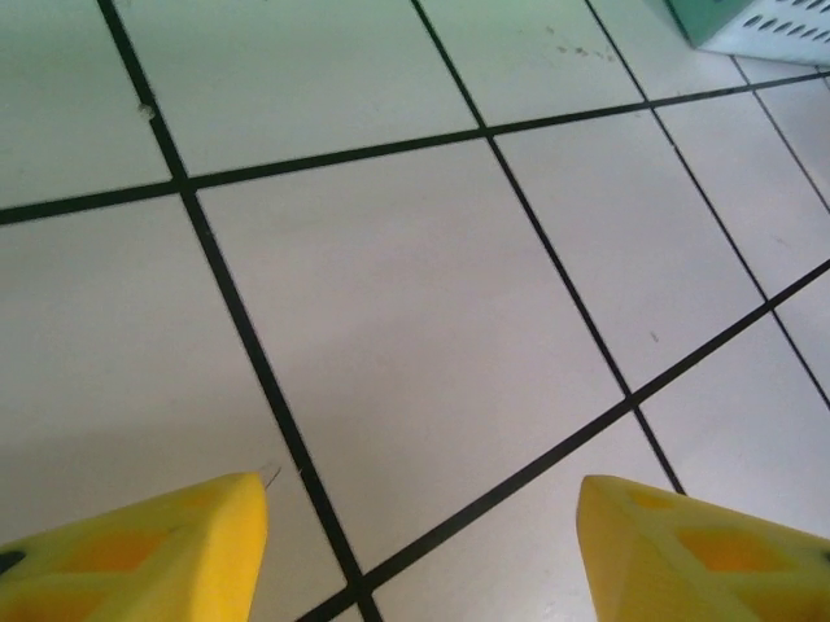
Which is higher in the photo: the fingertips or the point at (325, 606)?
The fingertips.
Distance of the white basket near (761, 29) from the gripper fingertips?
29.5 cm.
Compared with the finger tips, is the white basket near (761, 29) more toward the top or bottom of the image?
Top.
